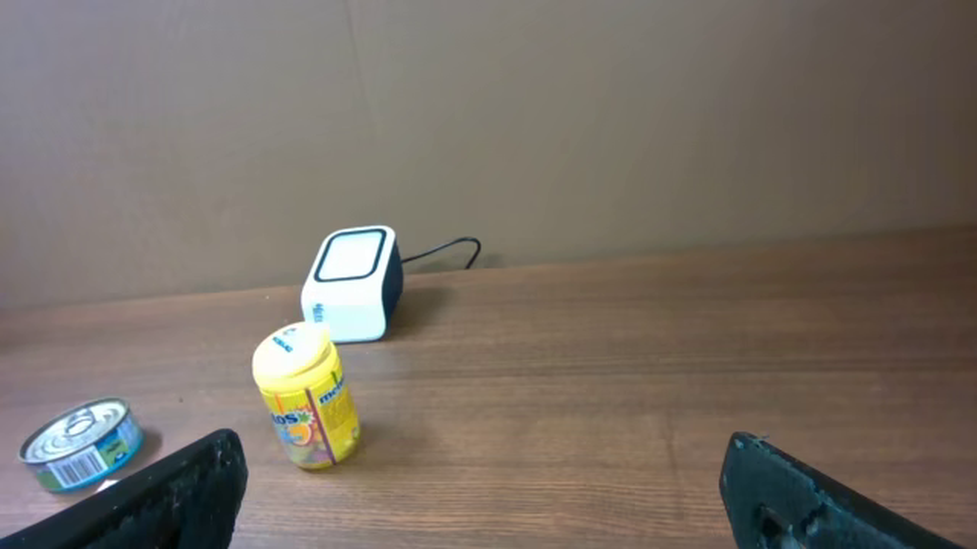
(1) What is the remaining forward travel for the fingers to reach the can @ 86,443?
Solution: I'd say 0.214 metres.
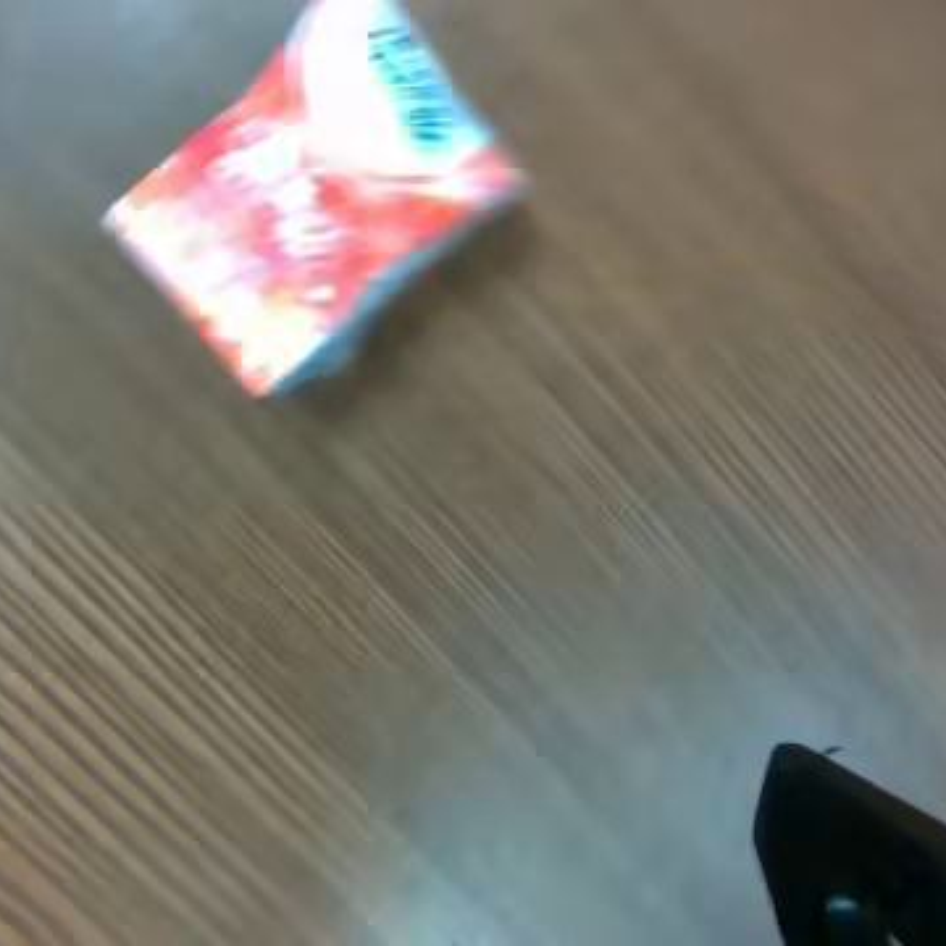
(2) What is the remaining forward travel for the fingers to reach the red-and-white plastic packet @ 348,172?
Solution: I'd say 0.106 metres.
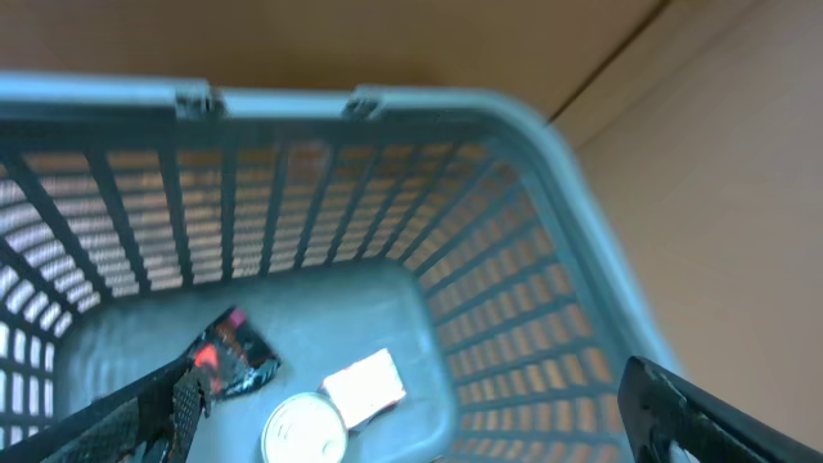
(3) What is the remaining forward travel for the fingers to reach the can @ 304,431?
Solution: I'd say 0.195 metres.
